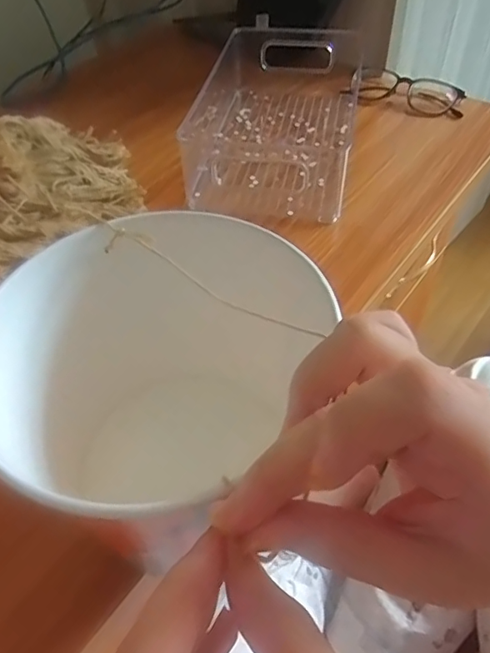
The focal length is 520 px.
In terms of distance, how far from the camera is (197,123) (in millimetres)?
608

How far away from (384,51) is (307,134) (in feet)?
0.74

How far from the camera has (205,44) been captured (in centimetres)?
75.8

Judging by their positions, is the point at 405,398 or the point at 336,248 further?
the point at 336,248

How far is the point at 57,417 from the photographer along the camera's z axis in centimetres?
29.8

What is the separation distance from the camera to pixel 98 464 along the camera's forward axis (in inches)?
12.27

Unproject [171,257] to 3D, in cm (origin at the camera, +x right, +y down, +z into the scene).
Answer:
(-3.7, -3.5, 26.3)

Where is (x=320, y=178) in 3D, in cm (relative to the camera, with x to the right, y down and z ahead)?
(7.4, -14.5, 51.9)

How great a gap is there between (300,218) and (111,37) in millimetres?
582

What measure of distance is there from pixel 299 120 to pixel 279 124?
0.02m

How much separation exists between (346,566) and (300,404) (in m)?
0.05

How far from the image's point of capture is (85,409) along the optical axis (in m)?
0.31

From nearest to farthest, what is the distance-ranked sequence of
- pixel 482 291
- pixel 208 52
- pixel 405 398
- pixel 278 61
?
pixel 405 398 < pixel 278 61 < pixel 208 52 < pixel 482 291

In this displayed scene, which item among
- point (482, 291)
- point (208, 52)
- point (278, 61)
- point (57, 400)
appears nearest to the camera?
point (57, 400)

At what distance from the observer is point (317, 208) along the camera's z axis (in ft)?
1.63

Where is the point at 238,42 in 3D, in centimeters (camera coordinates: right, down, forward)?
(-0.8, -33.4, 61.8)

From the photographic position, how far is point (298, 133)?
58.5 centimetres

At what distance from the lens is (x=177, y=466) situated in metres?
0.33

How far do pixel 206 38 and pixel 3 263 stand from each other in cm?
54.0

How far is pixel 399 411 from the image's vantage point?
0.449 ft

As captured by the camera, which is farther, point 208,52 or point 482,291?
point 482,291

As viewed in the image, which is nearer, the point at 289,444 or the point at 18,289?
the point at 289,444

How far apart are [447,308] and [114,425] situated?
47.71 inches
